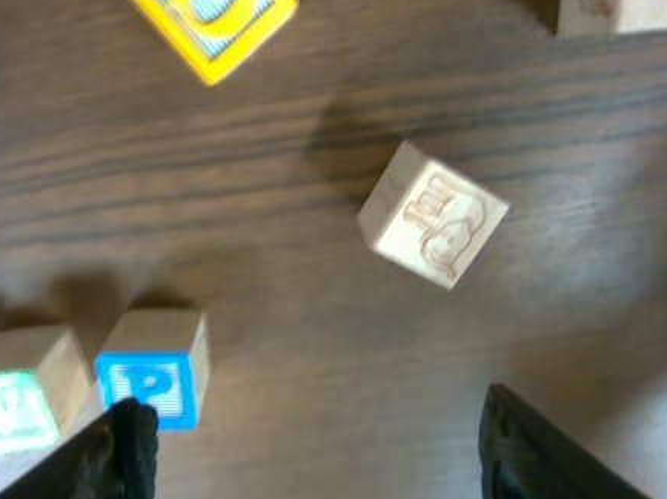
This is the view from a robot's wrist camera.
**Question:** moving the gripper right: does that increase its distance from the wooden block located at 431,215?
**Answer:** no

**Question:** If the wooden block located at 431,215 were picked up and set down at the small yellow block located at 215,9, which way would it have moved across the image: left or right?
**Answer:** left

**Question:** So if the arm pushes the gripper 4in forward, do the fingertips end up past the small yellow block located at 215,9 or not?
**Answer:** yes

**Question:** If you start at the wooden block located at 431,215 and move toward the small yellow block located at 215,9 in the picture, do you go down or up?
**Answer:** up

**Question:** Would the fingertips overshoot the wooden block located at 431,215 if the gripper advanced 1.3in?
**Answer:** no

